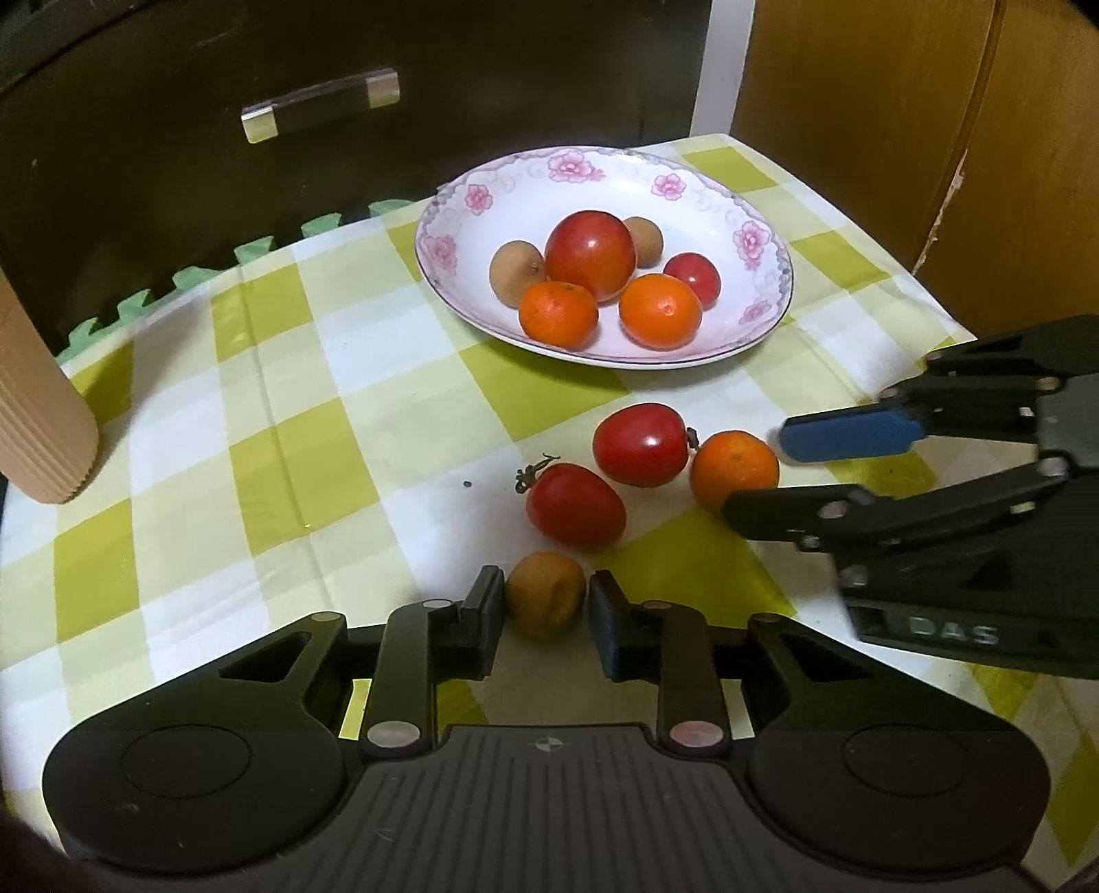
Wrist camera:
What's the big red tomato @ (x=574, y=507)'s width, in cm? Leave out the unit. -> 2.6
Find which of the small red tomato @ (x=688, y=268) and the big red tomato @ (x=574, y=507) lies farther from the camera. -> small red tomato
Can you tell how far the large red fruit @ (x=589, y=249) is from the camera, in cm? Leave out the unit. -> 20.7
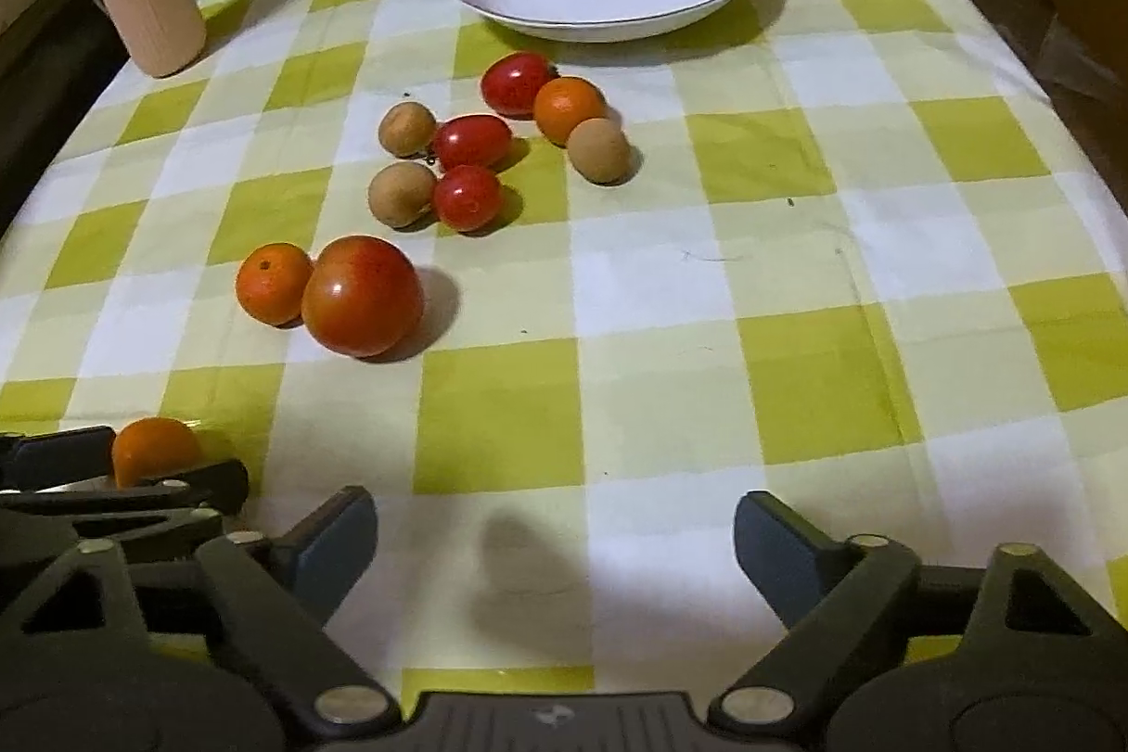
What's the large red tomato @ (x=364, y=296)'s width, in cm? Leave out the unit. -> 4.2
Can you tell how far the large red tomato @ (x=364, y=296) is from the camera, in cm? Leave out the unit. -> 22.8
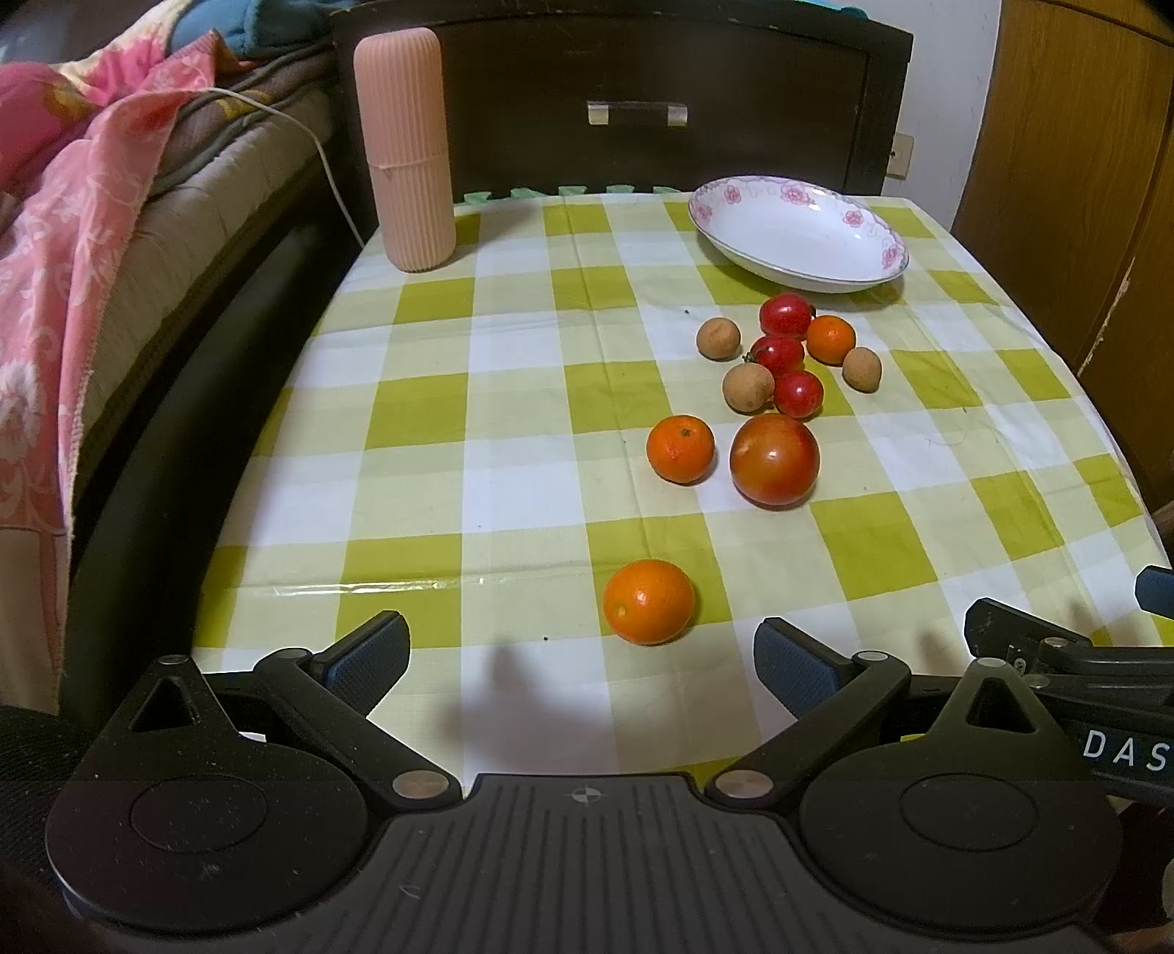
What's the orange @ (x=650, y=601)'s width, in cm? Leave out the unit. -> 3.5
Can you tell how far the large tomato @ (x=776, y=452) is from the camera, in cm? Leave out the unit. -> 23.7
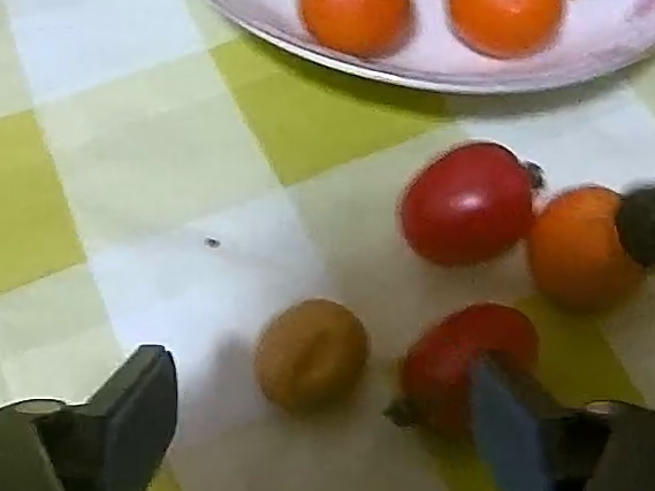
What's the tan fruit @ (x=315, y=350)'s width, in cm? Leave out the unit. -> 2.7
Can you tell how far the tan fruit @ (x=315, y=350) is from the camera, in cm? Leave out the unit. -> 19.0
